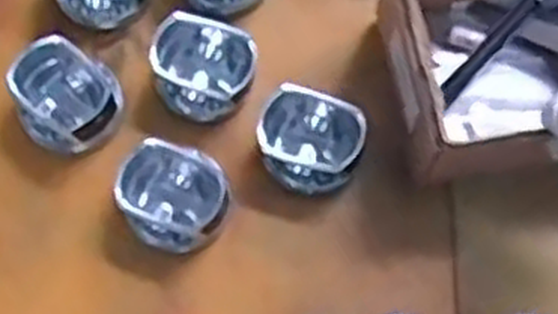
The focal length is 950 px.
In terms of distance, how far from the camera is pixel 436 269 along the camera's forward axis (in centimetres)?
67.9

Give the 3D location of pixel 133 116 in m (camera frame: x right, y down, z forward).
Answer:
(-0.111, -0.031, 0.723)

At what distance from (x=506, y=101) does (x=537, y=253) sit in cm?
11.5

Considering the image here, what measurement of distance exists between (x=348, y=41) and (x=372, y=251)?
16.7 centimetres

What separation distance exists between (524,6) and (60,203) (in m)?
0.374

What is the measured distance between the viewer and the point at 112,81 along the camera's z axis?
0.688m

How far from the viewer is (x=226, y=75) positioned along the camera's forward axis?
2.350 ft

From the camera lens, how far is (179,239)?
67.3 cm

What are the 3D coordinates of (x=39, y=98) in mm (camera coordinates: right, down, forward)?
(-173, -43, 692)

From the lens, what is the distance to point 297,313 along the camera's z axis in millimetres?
673

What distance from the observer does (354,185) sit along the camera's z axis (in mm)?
697

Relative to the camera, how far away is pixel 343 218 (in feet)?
2.270

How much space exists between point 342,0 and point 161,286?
26.3 cm

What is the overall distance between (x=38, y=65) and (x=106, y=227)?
0.420 feet

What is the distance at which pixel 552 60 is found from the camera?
69.4 cm

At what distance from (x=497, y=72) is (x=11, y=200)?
37.3cm

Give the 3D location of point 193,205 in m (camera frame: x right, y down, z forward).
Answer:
(-0.062, 0.035, 0.690)

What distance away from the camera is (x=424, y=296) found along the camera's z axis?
0.675 meters
